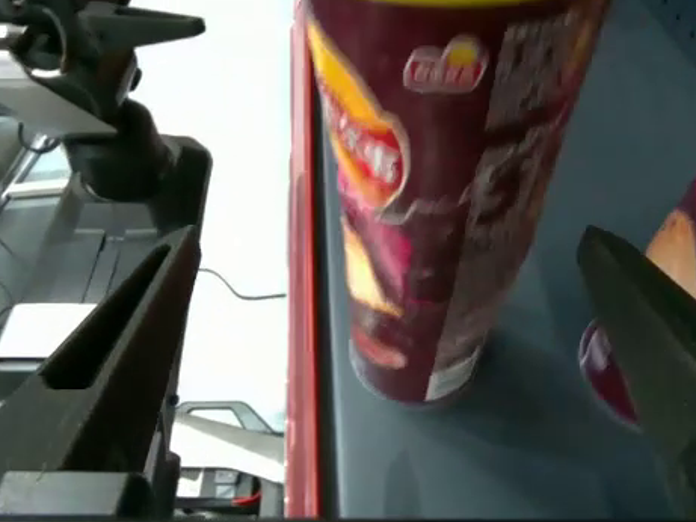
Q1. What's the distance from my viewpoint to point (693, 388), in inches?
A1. Approximately 3.1 in

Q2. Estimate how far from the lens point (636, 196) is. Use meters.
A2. Approximately 0.311 m

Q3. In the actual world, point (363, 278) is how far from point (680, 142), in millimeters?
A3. Approximately 294 mm

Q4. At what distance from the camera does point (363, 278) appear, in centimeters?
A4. Approximately 16.4 cm

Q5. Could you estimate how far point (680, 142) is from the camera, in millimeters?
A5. Approximately 335 mm

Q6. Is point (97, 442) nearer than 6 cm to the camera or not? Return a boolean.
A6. False

